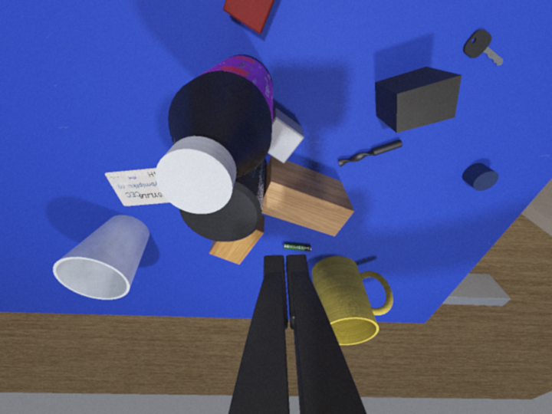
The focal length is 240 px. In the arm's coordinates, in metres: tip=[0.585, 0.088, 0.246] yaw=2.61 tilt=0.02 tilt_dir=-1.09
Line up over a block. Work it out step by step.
Block: pixel (284, 136)
Spot straight below the gripper: (279, 138)
Offset right in the image: about 0.006 m
Offset up in the image: about 0.002 m
Image right, in the arm's axes = (cos(yaw), sin(yaw)) = (cos(2.61), sin(2.61)) = (-0.862, 0.507)
Image up, in the arm's axes = (-sin(yaw), cos(yaw)) = (-0.507, -0.862)
Move = offset right * image right + offset up * image up = 0.006 * (-0.862, 0.507) + 0.002 * (-0.507, -0.862) = (-0.006, 0.001) m
Goal = tip + move = (0.585, 0.088) + (-0.006, 0.001) = (0.579, 0.089) m
Distance to move = sqrt((-0.006)^2 + 0.001^2) = 0.006 m
Lined up already (within 0.02 m)? 0.006 < 0.02, so yes
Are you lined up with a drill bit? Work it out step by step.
Drill bit: pixel (372, 152)
Spot straight below the gripper: (279, 138)
Offset right in the image: about 0.113 m
Offset up in the image: about -0.030 m
Image right, in the arm's axes = (cos(yaw), sin(yaw)) = (cos(2.61), sin(2.61)) = (-0.862, 0.507)
Image up, in the arm's axes = (-sin(yaw), cos(yaw)) = (-0.507, -0.862)
Move = offset right * image right + offset up * image up = 0.113 * (-0.862, 0.507) + (-0.030) * (-0.507, -0.862) = (-0.082, 0.083) m
Goal = tip + move = (0.585, 0.088) + (-0.082, 0.083) = (0.503, 0.171) m
Distance to move = sqrt((-0.082)^2 + 0.083^2) = 0.117 m
Lined up (within 0.02 m)? 0.117 >= 0.02, so no
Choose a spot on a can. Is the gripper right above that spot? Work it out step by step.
Can: pixel (234, 212)
Spot straight below the gripper: (279, 138)
Offset right in the image: about -0.042 m
Offset up in the image: about -0.040 m
Image right, in the arm's axes = (cos(yaw), sin(yaw)) = (cos(2.61), sin(2.61)) = (-0.862, 0.507)
Image up, in the arm's axes = (-sin(yaw), cos(yaw)) = (-0.507, -0.862)
Move = offset right * image right + offset up * image up = -0.042 * (-0.862, 0.507) + (-0.040) * (-0.507, -0.862) = (0.056, 0.013) m
Goal = tip + move = (0.585, 0.088) + (0.056, 0.013) = (0.641, 0.101) m
Distance to move = sqrt(0.056^2 + 0.013^2) = 0.057 m
Lined up (within 0.02 m)? 0.057 >= 0.02, so no
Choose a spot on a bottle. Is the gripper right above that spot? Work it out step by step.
Bottle: pixel (224, 120)
Spot straight below the gripper: (279, 138)
Offset right in the image: about -0.028 m
Offset up in the image: about 0.055 m
Image right, in the arm's axes = (cos(yaw), sin(yaw)) = (cos(2.61), sin(2.61)) = (-0.862, 0.507)
Image up, in the arm's axes = (-sin(yaw), cos(yaw)) = (-0.507, -0.862)
Move = offset right * image right + offset up * image up = -0.028 * (-0.862, 0.507) + 0.055 * (-0.507, -0.862) = (-0.004, -0.062) m
Goal = tip + move = (0.585, 0.088) + (-0.004, -0.062) = (0.581, 0.026) m
Distance to move = sqrt((-0.004)^2 + (-0.062)^2) = 0.062 m
Lined up (within 0.02 m)? 0.062 >= 0.02, so no
